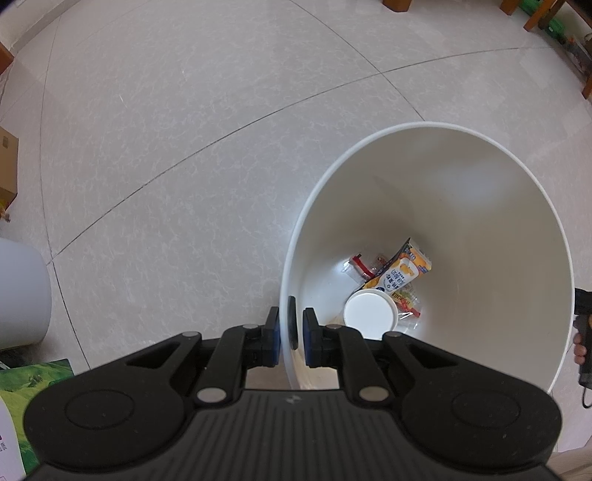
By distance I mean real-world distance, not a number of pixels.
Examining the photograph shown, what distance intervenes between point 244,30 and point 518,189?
65.0 centimetres

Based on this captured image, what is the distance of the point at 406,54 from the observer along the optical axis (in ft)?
1.625

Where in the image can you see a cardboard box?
(7, 166)

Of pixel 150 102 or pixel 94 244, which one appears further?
pixel 150 102

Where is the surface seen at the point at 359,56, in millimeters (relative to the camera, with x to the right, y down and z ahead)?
(141, -426, 486)

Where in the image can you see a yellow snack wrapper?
(403,269)

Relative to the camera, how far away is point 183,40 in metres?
0.487

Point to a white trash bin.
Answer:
(462, 192)

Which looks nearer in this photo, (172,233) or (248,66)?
(172,233)

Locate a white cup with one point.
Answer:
[370, 315]

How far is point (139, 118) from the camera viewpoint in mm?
446

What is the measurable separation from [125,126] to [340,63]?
462mm

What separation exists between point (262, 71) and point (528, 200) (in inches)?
20.06

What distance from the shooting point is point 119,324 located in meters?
0.383

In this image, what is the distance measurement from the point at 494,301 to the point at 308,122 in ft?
1.307

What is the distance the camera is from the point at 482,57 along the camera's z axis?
515mm

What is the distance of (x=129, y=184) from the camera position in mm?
423

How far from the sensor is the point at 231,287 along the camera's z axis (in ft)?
1.315

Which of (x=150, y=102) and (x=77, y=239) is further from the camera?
(x=150, y=102)

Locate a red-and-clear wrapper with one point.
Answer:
[357,266]

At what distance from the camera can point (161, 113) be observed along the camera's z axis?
0.449m

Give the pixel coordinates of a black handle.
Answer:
(582, 333)

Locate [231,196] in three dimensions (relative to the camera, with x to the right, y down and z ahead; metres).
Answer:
(-0.100, -0.084, 0.424)
